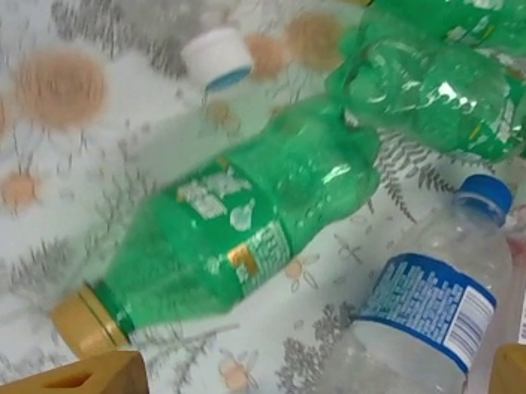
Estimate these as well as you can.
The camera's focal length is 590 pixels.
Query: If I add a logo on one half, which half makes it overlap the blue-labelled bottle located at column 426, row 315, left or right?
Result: right
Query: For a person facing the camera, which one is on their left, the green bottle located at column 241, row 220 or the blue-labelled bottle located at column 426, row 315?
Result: the blue-labelled bottle
